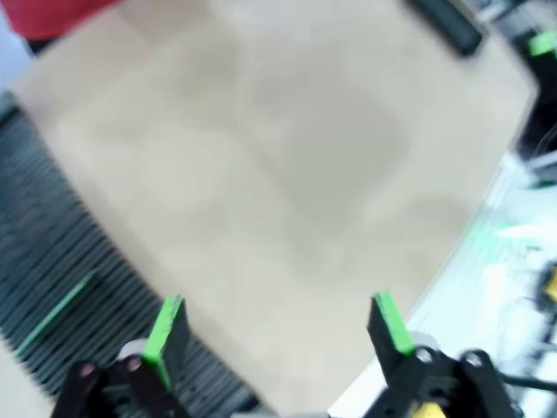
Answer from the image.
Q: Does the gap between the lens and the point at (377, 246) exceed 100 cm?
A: No
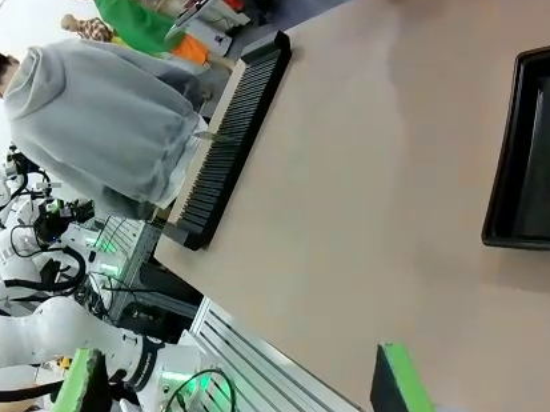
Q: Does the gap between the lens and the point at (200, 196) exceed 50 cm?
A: Yes
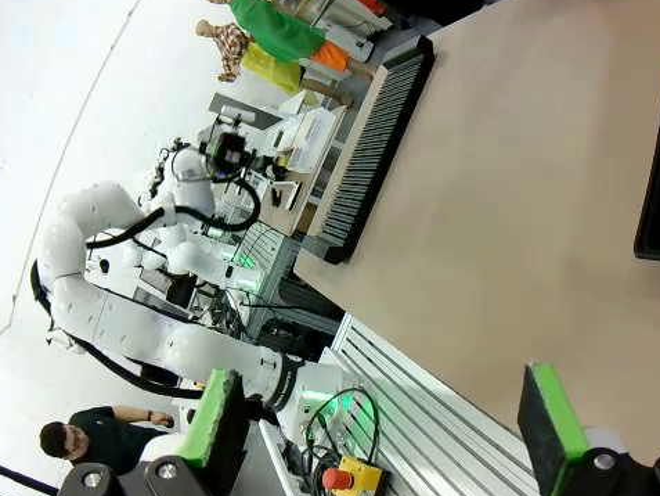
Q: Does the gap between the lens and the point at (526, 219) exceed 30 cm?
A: Yes
